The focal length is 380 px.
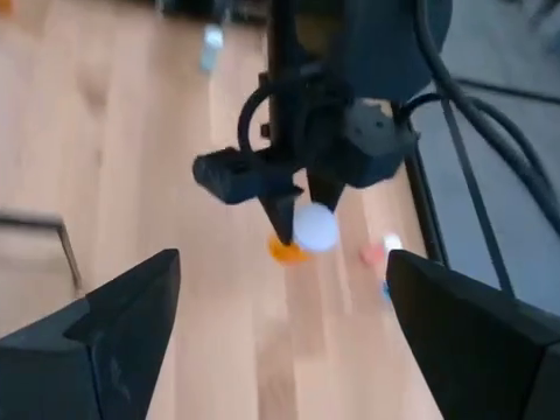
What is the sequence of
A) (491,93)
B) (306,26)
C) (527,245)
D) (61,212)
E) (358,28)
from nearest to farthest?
(358,28) < (306,26) < (61,212) < (527,245) < (491,93)

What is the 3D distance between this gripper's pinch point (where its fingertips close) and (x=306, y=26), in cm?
16.2

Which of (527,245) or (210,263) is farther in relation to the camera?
(527,245)

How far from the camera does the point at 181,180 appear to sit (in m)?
0.489

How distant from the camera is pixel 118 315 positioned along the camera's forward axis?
0.069 metres

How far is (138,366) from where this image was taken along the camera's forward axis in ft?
0.273

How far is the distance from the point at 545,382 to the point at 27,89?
560 millimetres

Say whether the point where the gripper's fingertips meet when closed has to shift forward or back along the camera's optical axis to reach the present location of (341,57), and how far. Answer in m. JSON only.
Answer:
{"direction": "forward", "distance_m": 0.079}

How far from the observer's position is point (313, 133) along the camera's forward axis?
27.2 centimetres

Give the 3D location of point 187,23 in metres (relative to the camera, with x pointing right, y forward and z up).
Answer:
(-0.151, 0.600, 0.303)

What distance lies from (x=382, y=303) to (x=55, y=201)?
1.449 ft

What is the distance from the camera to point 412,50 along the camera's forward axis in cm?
19.8

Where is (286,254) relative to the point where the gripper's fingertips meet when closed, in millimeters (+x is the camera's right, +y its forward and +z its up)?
(6, 261, -26)

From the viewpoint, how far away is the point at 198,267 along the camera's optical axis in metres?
0.454

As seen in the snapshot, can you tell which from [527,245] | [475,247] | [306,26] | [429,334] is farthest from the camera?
[527,245]

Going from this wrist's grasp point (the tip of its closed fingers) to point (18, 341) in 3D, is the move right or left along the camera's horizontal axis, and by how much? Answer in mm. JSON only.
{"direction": "left", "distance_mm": 41}

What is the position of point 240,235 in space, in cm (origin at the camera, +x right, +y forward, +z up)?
(-5.2, 49.3, -3.3)

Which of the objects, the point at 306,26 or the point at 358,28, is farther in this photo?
the point at 306,26

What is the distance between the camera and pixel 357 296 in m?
0.529

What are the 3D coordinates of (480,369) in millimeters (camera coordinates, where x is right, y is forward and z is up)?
(37, 75, -30)

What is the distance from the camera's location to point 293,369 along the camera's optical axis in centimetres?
45.4

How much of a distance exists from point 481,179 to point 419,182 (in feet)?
5.801

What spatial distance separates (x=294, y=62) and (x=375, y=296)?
37.6 centimetres

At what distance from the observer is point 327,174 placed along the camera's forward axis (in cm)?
28.1

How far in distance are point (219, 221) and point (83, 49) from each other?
312 millimetres

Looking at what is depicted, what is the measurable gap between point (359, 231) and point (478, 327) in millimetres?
506

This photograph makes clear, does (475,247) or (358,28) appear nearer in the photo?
(358,28)
